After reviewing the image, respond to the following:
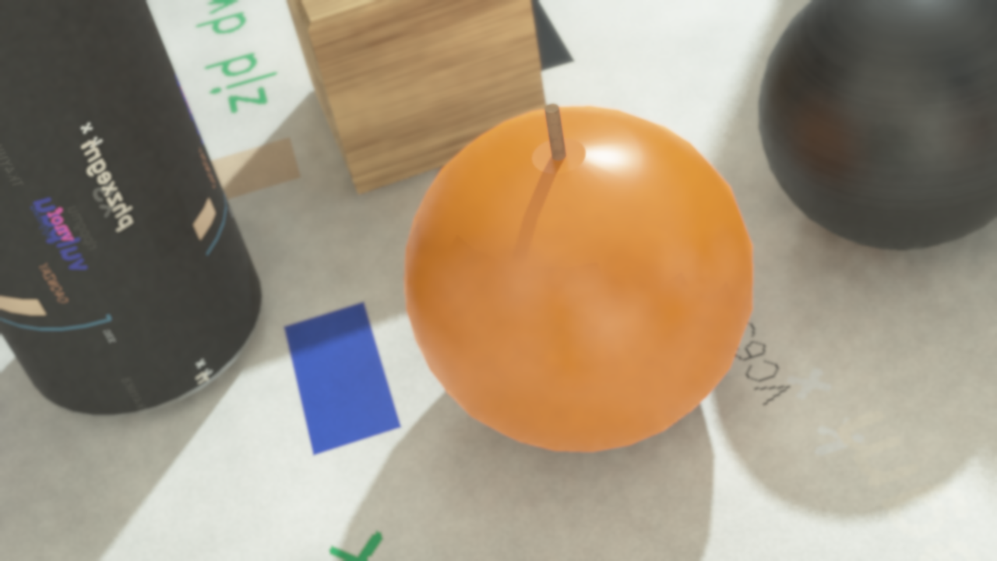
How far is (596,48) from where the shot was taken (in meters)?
0.333

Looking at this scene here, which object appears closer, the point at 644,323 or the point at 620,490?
the point at 644,323

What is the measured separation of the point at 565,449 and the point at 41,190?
0.102 meters

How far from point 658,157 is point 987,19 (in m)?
0.069

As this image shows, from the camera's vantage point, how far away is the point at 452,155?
0.307m

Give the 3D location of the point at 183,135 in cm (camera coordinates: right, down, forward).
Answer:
(-5.9, -2.7, 24.0)

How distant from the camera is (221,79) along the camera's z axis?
1.147ft

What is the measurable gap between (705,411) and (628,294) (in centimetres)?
5.1

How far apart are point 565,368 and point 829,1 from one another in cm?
9.3

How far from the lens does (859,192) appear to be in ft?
0.783

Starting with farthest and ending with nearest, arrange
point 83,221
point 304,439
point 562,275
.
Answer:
point 304,439, point 83,221, point 562,275

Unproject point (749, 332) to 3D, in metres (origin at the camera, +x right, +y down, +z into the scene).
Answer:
(0.051, 0.010, 0.258)

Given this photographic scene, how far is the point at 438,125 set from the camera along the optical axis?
299 mm

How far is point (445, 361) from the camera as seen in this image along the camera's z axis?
0.219 m

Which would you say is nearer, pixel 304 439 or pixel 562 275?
pixel 562 275

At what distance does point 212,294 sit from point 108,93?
0.053m

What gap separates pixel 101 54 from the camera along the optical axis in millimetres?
214

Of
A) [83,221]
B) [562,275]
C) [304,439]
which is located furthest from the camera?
[304,439]

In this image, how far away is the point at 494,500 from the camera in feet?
0.784

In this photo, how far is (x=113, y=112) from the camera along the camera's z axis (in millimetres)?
220

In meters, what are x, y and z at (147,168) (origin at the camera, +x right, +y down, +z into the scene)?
(-0.063, -0.020, 0.231)

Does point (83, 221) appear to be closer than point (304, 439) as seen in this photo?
Yes

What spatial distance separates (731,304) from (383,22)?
107 mm
